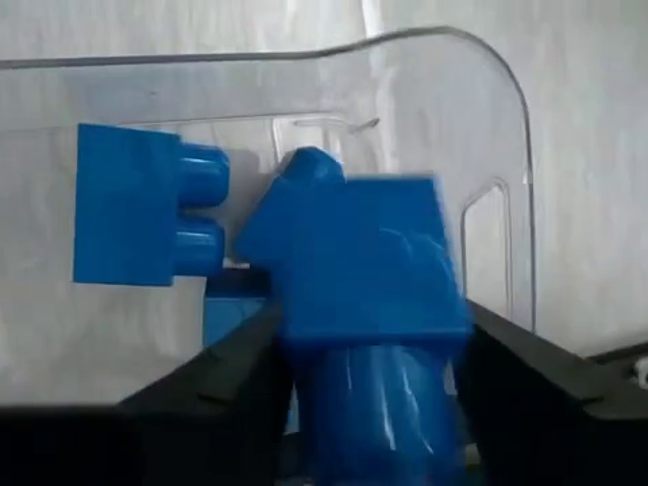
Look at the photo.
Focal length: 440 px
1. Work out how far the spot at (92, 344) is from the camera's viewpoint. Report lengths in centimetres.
22.4
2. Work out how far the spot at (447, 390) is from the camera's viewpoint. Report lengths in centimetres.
8.4
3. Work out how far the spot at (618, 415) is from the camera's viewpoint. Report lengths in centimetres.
5.4
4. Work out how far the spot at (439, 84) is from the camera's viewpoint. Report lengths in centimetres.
24.2
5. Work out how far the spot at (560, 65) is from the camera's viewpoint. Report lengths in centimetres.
25.4
